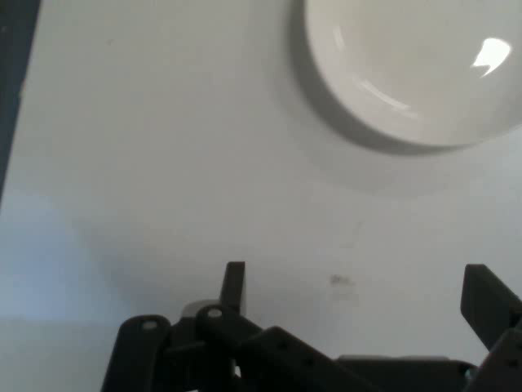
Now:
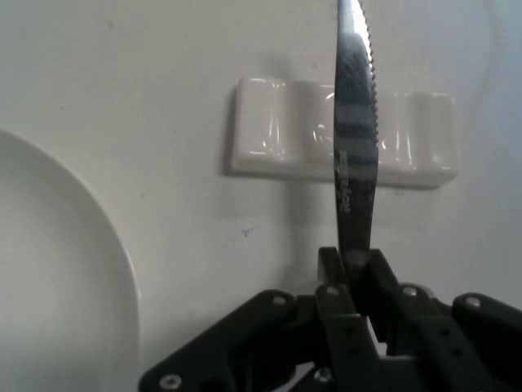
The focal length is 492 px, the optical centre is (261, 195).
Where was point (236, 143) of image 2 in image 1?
out of view
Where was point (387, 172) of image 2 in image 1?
out of view
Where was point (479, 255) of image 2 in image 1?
out of view
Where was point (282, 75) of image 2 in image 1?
out of view
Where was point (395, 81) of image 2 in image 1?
out of view
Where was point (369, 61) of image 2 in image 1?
out of view
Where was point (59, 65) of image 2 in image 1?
out of view
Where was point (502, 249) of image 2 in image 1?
out of view
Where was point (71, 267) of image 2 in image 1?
out of view
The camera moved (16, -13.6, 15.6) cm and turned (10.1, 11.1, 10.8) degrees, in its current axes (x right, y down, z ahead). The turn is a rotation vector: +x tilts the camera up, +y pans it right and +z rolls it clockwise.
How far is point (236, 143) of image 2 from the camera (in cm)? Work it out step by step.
Same point in image 1: out of view, so can't triangulate
Depth ≈ 21.8 cm
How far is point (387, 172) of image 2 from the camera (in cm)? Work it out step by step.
Same point in image 1: out of view, so can't triangulate
Depth ≈ 22.7 cm
